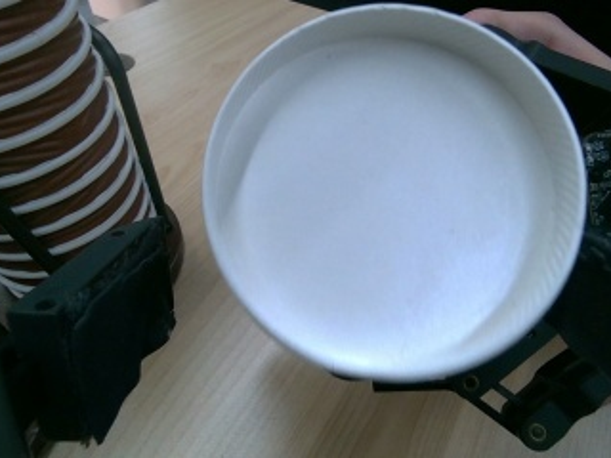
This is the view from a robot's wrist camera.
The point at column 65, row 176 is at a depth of 166 mm.
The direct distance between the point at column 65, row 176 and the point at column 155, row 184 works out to 70 mm.
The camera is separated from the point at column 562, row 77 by 127 mm.
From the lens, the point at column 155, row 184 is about 234 mm away.
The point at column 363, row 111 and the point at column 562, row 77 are 75 mm apart.
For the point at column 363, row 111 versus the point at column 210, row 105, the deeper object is the point at column 210, row 105.
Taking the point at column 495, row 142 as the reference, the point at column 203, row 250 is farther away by 172 mm.
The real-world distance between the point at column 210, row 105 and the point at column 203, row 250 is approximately 167 mm.
